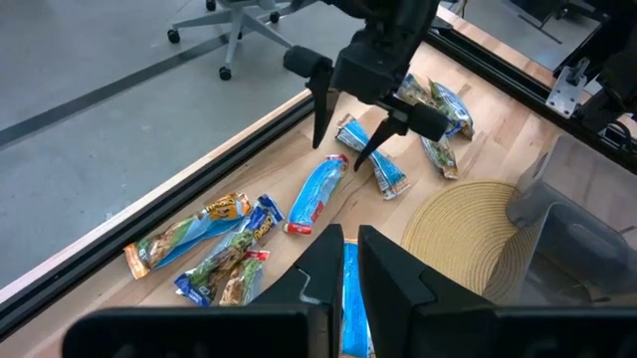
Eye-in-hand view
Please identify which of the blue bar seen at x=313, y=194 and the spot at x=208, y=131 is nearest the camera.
The blue bar seen at x=313, y=194
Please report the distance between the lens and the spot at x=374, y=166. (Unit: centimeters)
43.3 centimeters
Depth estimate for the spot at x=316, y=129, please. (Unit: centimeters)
38.2 centimeters
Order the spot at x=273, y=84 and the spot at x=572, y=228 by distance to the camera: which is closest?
The spot at x=572, y=228
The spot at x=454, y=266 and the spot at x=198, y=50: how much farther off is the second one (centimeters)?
135.0 centimeters
